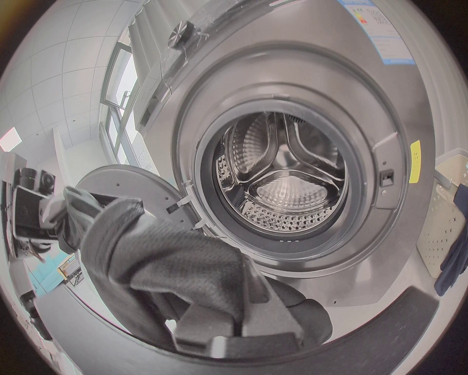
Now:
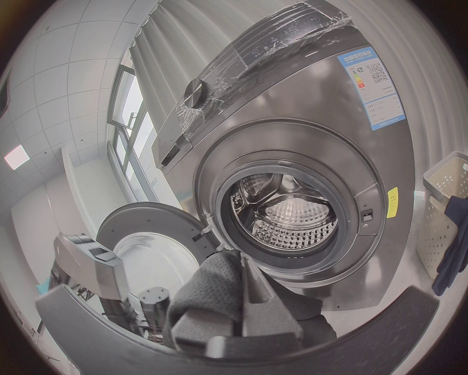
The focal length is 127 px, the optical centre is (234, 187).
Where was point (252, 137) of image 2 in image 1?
[241, 70]
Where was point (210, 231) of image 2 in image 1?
[189, 202]
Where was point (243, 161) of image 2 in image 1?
[229, 102]
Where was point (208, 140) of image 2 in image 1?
[189, 81]
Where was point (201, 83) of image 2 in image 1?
[188, 23]
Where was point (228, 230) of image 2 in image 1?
[211, 204]
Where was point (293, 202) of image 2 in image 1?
[288, 182]
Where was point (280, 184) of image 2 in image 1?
[274, 159]
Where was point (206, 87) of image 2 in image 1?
[192, 26]
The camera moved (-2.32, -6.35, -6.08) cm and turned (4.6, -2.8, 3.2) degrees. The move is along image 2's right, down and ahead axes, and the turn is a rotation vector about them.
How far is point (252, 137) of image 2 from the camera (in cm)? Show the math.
Same point in image 1: (241, 70)
Lens distortion: too large to triangulate
Estimated depth: about 20.7 cm
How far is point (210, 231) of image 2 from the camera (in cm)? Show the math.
Same point in image 1: (189, 202)
Lens distortion: small
Without the rotation = (189, 202) rotated by (-4.6, 2.8, -3.2) degrees = (197, 214)
Parallax in y = 214 - 231 = -17 px
Pixels from centre = 214 - 187 = 27 px
Depth = (focal length * move down - pixels from centre * move ahead) / parallax = (127 * (-6.35) - 27 * (-6.08)) / (-17) = (-806.45 - (-164.16)) / (-17) = -642.29 / (-17) = 37.8 cm
